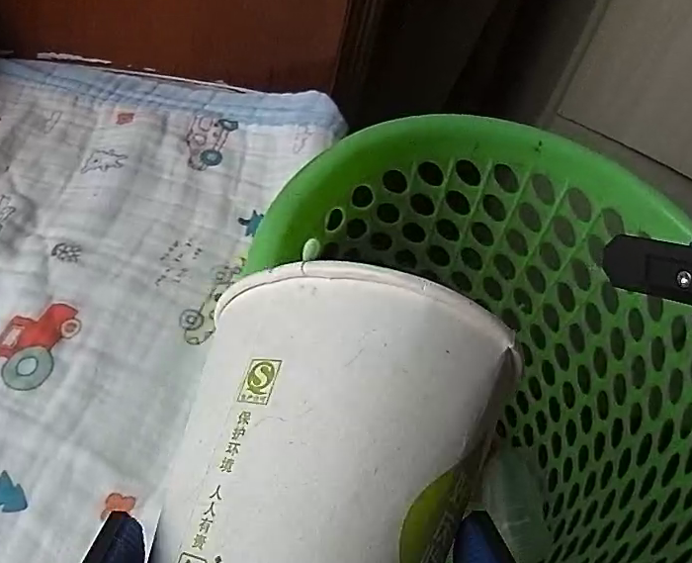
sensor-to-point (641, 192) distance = 0.310 meters
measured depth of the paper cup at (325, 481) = 0.096 meters
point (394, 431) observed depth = 0.102 meters
